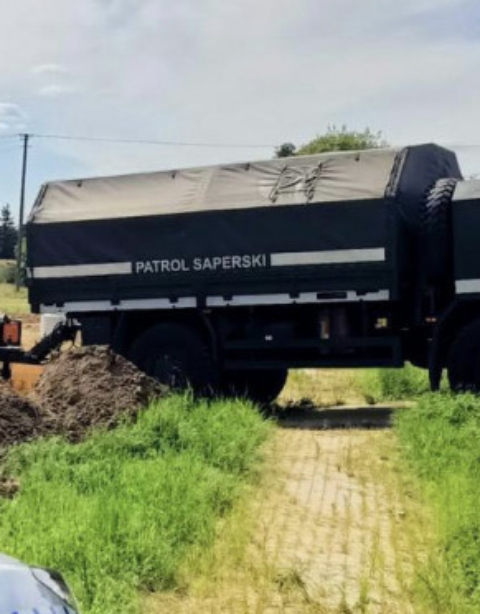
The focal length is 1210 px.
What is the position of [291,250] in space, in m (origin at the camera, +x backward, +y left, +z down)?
(-16.48, -0.69, -0.76)

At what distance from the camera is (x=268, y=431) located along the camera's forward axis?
573 inches

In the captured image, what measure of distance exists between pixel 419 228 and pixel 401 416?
2894mm

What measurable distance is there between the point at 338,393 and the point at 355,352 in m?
4.38

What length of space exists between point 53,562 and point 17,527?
1.02 m

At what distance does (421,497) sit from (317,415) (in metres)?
7.41

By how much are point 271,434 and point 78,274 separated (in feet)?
15.1

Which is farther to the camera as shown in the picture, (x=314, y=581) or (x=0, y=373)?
(x=0, y=373)

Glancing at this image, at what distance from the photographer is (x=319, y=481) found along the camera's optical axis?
1150 centimetres

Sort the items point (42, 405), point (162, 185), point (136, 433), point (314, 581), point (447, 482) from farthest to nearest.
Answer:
point (162, 185)
point (42, 405)
point (136, 433)
point (447, 482)
point (314, 581)

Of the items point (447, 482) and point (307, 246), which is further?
point (307, 246)

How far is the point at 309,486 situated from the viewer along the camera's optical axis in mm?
11219

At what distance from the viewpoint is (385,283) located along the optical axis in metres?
15.9

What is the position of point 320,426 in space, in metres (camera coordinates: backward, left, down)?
(-16.15, -1.08, 1.60)

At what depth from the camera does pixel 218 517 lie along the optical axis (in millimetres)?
9085

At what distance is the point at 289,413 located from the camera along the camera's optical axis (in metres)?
18.1

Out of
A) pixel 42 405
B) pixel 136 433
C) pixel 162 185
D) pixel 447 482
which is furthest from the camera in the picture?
pixel 162 185

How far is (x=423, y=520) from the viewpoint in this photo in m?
9.40

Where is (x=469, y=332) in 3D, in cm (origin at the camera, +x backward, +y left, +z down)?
(-1592, -299, 34)

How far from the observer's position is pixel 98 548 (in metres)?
7.18

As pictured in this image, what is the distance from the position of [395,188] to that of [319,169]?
4.00 feet

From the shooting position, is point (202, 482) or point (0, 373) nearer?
point (202, 482)

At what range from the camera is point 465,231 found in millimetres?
15732
